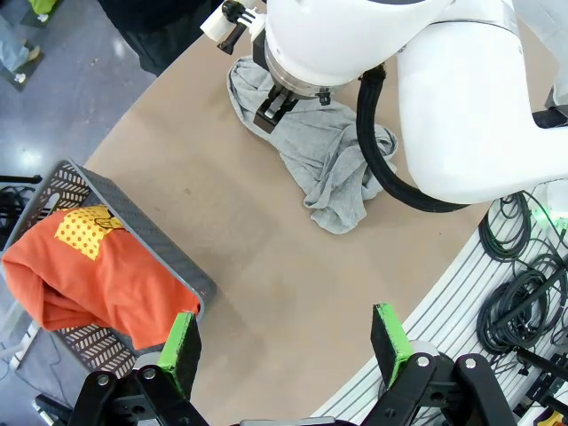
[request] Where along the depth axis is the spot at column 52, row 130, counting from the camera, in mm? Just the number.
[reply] 1393
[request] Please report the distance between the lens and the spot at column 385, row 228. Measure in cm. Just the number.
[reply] 49.7
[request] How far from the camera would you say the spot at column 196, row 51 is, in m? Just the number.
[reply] 0.509
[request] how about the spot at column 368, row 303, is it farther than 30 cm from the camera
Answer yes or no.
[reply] yes
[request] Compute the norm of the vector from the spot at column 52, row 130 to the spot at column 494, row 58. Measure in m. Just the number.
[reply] 1.899
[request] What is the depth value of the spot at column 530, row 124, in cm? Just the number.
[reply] 14.7
